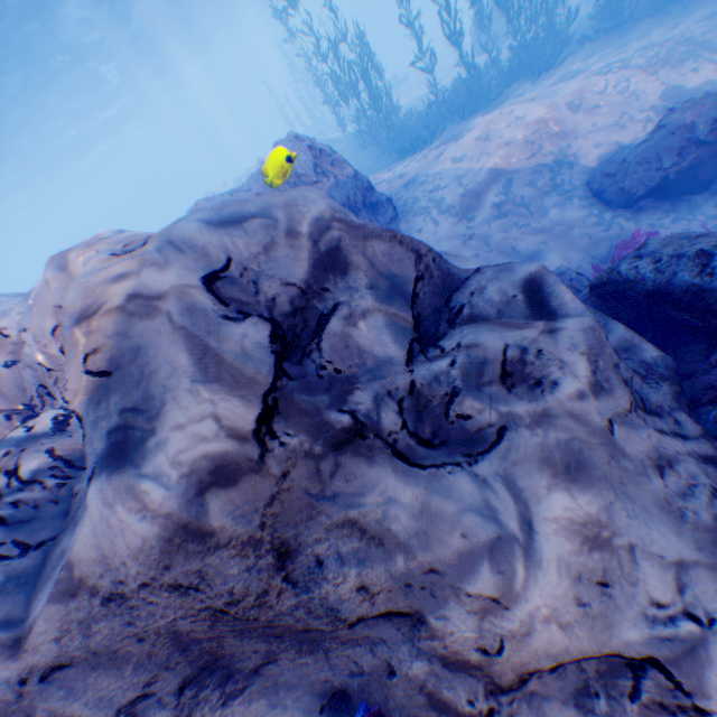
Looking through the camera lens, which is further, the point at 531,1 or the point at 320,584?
the point at 531,1

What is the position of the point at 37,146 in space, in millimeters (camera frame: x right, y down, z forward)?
(-27447, -18154, 30656)

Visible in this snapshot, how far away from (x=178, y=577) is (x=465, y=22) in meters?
51.8

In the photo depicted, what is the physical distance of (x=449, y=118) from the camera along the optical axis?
50.0 feet

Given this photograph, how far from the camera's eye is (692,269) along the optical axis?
3049 mm

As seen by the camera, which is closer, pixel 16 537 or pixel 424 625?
pixel 424 625

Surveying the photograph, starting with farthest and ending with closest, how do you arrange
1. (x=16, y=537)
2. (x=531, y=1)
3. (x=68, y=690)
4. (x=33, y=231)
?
(x=33, y=231) > (x=531, y=1) > (x=16, y=537) > (x=68, y=690)

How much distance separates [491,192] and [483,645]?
29.4ft

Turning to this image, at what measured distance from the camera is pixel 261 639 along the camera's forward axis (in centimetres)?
230

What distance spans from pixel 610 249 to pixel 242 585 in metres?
8.41

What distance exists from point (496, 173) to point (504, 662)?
961 centimetres

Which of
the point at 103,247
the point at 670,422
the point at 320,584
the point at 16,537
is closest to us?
the point at 320,584

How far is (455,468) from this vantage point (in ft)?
7.24

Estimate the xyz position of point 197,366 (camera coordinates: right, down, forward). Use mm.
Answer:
(-982, 51, 2189)

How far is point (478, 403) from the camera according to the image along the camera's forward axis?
2.39m

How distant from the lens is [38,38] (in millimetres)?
18109

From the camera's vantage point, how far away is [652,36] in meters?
10.5

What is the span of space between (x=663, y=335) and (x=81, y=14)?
2925 cm

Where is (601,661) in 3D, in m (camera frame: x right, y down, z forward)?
(1.32, 1.65, 1.96)

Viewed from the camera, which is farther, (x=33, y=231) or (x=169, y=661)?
(x=33, y=231)

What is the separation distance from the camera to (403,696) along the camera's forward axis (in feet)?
7.14

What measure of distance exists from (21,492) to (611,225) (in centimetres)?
982

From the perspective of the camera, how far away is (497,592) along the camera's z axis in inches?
77.3
